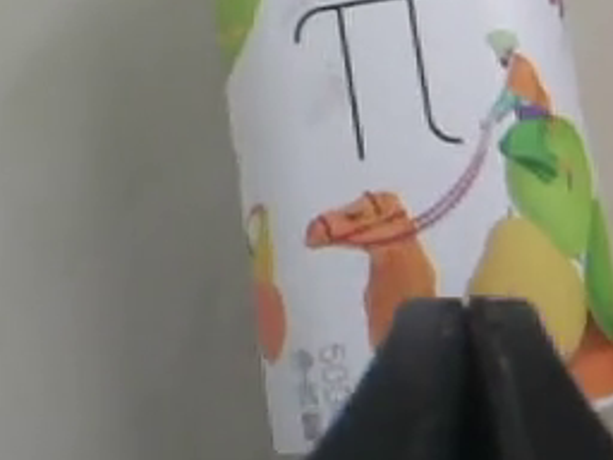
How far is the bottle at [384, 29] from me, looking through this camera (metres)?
0.186 metres.

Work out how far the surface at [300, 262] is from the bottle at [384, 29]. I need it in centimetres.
3.9 centimetres.

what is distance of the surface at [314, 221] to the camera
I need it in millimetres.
190 millimetres.

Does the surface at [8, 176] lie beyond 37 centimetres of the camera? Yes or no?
No.

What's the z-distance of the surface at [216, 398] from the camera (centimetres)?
25.5 centimetres.

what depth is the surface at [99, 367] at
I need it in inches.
10.2 inches.

